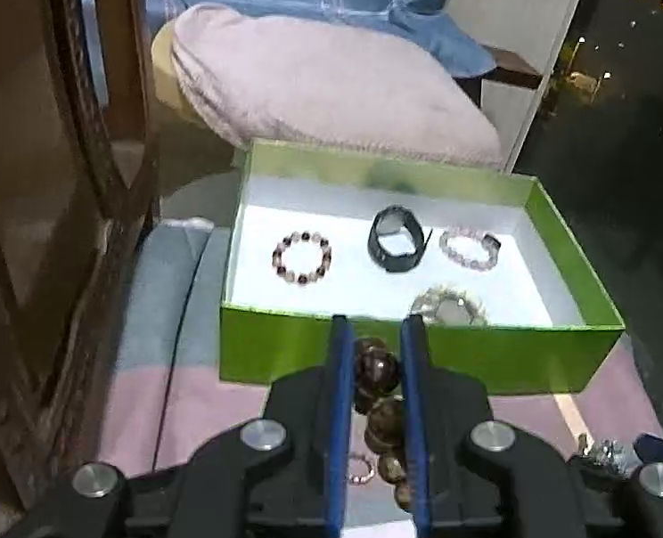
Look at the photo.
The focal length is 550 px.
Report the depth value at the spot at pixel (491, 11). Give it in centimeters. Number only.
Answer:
110.2
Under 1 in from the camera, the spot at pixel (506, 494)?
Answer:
nope
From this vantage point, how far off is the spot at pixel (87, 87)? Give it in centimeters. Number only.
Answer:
24.2
